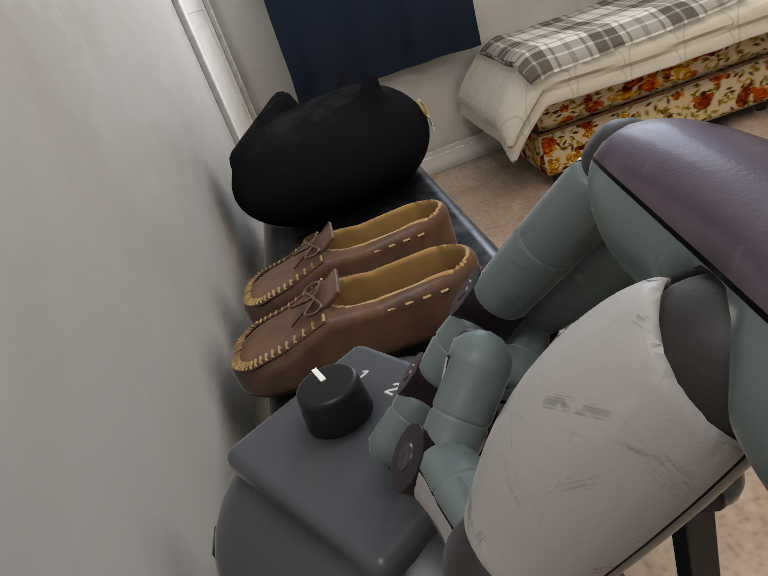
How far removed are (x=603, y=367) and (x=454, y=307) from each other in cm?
8.7

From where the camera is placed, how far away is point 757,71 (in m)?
1.981

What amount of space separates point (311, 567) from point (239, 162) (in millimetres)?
877

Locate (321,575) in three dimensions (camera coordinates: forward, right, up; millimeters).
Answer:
(182, -18, -85)

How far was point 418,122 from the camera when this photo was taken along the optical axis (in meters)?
1.005

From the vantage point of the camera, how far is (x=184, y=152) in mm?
898

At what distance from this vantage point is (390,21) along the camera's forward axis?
2243 mm

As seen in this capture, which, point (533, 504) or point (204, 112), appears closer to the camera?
point (533, 504)

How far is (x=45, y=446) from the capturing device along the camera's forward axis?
12.27 inches

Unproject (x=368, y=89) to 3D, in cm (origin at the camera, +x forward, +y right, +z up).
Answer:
(95.9, -2.4, 30.8)

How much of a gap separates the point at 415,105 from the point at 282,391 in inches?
23.41

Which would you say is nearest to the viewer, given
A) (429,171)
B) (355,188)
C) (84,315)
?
(84,315)

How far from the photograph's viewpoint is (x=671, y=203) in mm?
90

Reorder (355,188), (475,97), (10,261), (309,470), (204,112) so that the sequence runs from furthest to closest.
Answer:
(475,97), (204,112), (355,188), (10,261), (309,470)

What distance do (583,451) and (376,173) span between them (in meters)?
0.910

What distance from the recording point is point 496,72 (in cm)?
206.9

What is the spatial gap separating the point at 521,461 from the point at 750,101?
7.723ft

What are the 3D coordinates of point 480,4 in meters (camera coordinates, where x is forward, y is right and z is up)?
(2.327, 0.363, 1.068)

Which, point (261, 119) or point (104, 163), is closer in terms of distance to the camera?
point (104, 163)

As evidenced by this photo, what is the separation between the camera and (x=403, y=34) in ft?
7.414

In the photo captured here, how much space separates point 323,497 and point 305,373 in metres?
0.417

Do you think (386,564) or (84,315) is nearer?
(386,564)

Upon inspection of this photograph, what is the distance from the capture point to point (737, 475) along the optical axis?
81 millimetres
